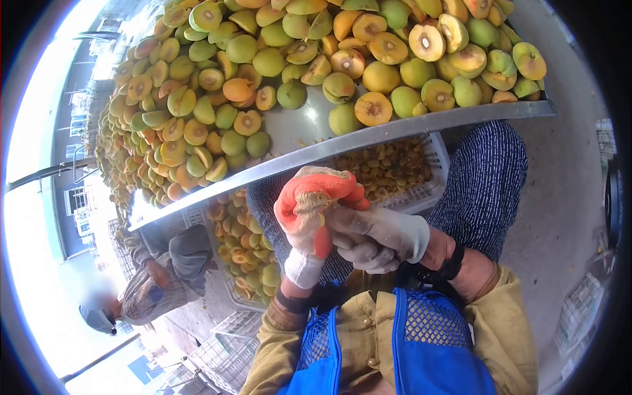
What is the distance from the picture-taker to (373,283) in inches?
13.15

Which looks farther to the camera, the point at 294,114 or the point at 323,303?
the point at 294,114

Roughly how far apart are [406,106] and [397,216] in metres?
0.167

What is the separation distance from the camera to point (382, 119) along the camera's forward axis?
0.281 meters

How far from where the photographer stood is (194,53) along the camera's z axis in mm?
252

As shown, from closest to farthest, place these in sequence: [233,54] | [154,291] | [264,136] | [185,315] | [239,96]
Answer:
[233,54]
[239,96]
[264,136]
[154,291]
[185,315]

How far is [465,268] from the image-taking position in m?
0.219

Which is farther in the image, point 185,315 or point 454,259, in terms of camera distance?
point 185,315

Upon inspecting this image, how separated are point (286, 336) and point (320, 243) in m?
0.190

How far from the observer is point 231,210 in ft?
2.258

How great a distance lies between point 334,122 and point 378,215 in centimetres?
17.2

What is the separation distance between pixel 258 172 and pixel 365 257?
24.0cm

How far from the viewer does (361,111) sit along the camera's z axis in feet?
0.936

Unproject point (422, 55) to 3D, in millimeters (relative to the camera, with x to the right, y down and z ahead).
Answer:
(160, -220, 205)

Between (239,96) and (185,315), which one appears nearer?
(239,96)

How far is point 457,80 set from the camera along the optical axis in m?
0.201

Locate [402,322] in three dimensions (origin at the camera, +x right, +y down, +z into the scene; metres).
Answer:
(0.091, 0.122, 0.167)

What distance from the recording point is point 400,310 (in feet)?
0.589

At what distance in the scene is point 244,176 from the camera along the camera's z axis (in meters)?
0.374

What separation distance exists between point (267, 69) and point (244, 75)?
0.065 metres

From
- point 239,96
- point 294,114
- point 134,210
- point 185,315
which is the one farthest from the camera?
point 185,315

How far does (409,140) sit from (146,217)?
45.07 inches

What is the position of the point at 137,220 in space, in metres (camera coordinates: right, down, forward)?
(-1.019, 0.092, 0.827)
